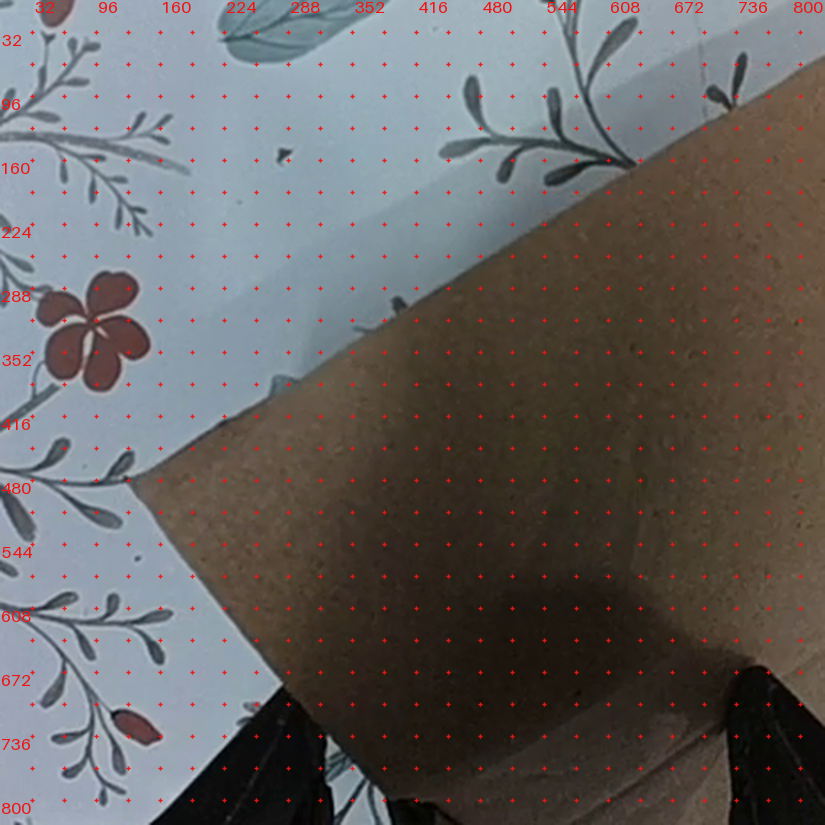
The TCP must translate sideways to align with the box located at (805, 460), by 3.4cm right.
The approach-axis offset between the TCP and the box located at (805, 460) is 0.9cm.
